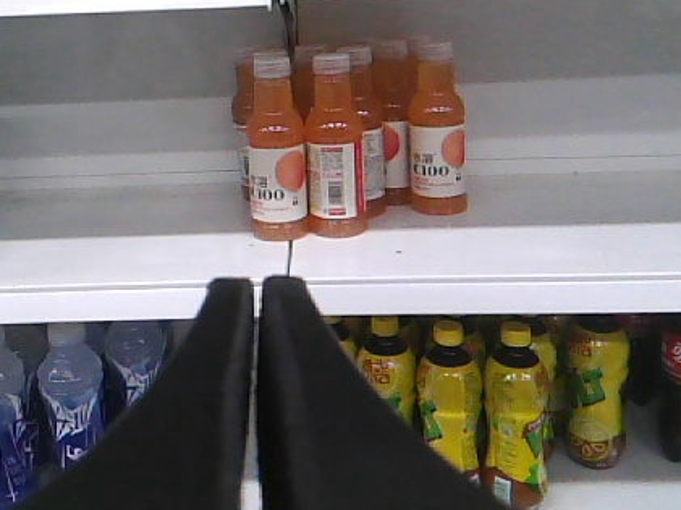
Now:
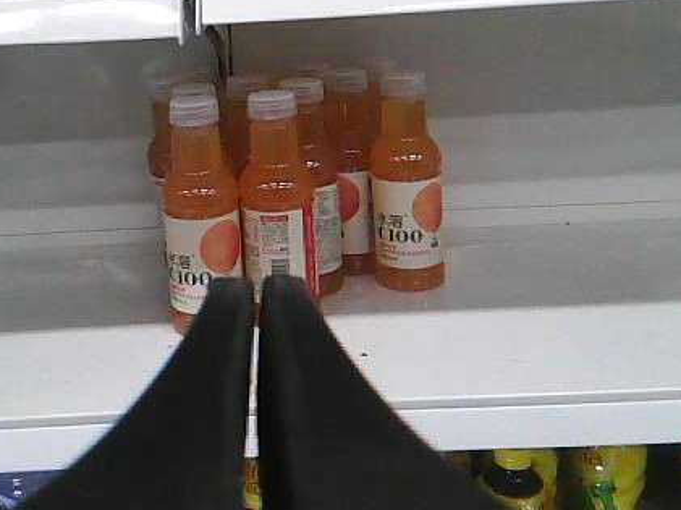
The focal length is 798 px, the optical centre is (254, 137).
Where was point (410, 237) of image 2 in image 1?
[438, 171]
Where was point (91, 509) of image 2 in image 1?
on the gripper
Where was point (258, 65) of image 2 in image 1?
[319, 37]
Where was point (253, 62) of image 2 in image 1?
[315, 35]
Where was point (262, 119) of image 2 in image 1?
[324, 73]
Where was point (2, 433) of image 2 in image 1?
[134, 292]
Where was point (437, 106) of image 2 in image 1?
[466, 73]
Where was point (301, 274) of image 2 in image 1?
[352, 193]
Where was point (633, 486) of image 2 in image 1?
[617, 374]
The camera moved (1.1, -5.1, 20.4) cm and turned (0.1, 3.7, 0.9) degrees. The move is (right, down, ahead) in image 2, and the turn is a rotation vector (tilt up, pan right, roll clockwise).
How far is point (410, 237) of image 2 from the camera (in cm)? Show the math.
Match in image 1: (438, 171)
Lens distortion: small
Corrected for the turn = (438, 171) rotated by (-0.1, -3.7, -0.9) degrees = (385, 170)
Parallax in y = 170 - 237 = -67 px
Pixels from centre = 170 - 137 = 33 px
Depth = (focal length * move down - pixels from centre * move ahead) / parallax = (798 * (-5.1) - 33 * 20.4) / (-67) = (-4069.8 - 673.2) / (-67) = -4743 / (-67) = 70.8 cm
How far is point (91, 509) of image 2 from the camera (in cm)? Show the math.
Match in image 1: it moves with the camera, so can't triangulate
Estimated depth ~ 6.2 cm
